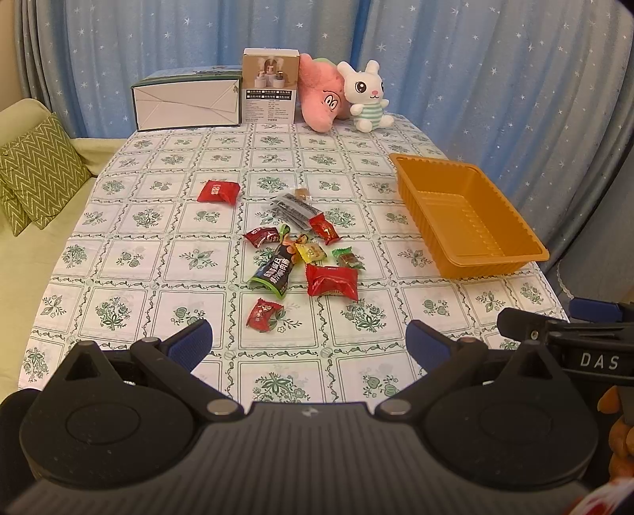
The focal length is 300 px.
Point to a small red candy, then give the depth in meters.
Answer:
[262,314], 0.306 meters

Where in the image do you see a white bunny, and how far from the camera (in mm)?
[367,97], 646 mm

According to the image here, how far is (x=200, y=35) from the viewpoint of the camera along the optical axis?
75.3cm

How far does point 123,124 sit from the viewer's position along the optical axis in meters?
1.02

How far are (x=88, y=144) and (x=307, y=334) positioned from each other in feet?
4.16

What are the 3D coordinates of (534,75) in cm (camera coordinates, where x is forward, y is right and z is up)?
(68.1, 80.4, 62.7)

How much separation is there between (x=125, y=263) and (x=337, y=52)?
0.80m

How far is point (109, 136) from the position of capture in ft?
3.47

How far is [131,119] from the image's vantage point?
3.310 ft

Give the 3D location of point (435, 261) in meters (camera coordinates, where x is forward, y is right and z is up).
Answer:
(0.402, 0.182, -0.015)

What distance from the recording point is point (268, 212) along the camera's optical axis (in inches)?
17.71

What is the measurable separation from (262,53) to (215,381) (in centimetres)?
65.9

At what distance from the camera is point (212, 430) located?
5.1cm

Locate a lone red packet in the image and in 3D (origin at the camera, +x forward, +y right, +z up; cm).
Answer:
(219,191), at (43.7, -13.9, 9.1)

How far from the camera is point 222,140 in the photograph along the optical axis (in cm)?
60.0

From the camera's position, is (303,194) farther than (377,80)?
No

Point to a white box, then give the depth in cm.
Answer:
(186, 103), 59.7 cm

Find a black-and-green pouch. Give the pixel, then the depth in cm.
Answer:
(276, 269), 35.4 cm

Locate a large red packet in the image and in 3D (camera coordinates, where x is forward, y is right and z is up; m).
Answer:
(332, 281), at (0.332, 0.025, -0.034)

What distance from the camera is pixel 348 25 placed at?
672mm

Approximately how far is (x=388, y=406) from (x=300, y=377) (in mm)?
238

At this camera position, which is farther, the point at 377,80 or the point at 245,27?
the point at 245,27

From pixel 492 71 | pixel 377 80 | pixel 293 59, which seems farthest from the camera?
pixel 492 71
